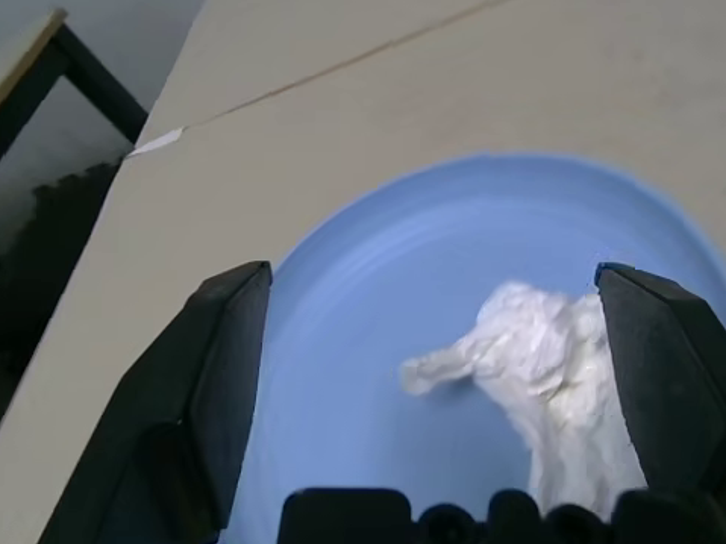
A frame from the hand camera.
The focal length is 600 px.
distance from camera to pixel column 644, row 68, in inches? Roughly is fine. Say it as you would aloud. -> Ten inches.
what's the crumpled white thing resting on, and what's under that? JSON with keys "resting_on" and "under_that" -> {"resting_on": "blue plate", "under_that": "beige tabletop"}
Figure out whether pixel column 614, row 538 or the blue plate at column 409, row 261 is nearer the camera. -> Pixel column 614, row 538.
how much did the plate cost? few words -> Can't tell from a photo.
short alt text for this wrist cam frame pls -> Gripper over a plate holding crumpled white material
